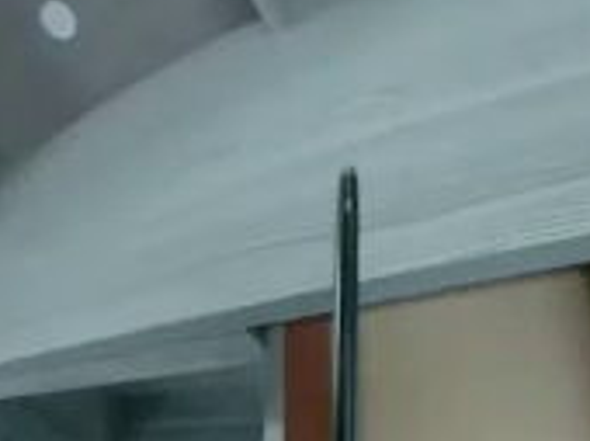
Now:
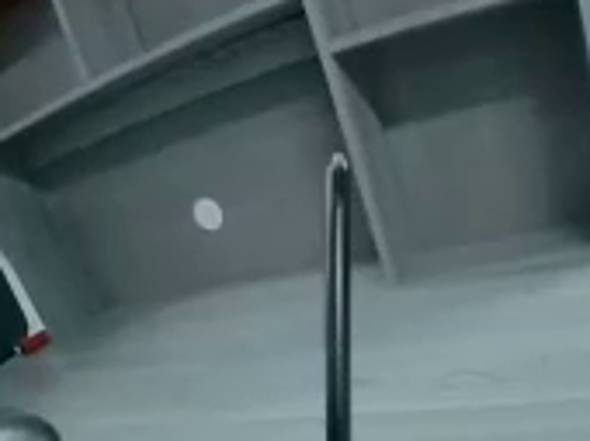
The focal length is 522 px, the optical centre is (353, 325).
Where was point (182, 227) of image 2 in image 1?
[37, 44]
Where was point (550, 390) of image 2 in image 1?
[490, 85]
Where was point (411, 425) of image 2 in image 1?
[278, 183]
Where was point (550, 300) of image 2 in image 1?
out of view
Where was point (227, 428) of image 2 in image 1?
[63, 258]
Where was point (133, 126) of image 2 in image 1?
out of view
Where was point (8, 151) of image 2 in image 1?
out of view
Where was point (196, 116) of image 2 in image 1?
out of view
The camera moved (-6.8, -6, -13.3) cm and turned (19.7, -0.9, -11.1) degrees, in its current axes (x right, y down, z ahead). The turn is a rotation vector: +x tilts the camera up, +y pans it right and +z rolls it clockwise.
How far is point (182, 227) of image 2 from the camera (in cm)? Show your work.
In image 1: (37, 44)
Lens distortion: too large to triangulate
Depth ~ 80.4 cm
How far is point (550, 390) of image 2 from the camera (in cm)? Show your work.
In image 1: (490, 85)
Lens distortion: too large to triangulate
Depth ~ 36.1 cm
